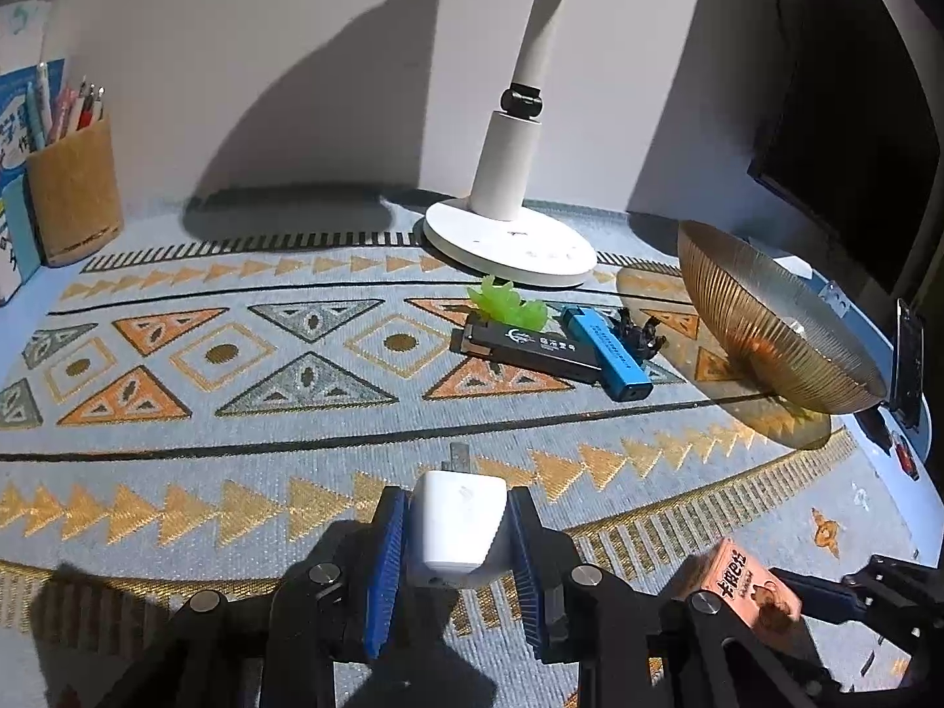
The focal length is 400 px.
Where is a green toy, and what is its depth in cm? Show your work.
Position in the image: (499, 301)
Edges: (468, 289), (548, 316)
Span in pixels = sqrt((548 - 468)^2 + (316 - 289)^2) = 84 px
Physical span ≈ 5.1 cm
Distance = focal length * physical span / span in pixels = 400 * 5.1 / 84 = 24.3 cm
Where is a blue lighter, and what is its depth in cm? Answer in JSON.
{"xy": [623, 378], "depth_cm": 21.5}
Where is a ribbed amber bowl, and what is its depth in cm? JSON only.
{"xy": [772, 324], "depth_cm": 20.5}
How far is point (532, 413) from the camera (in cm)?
19.9
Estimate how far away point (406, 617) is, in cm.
11.9
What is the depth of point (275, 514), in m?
0.136
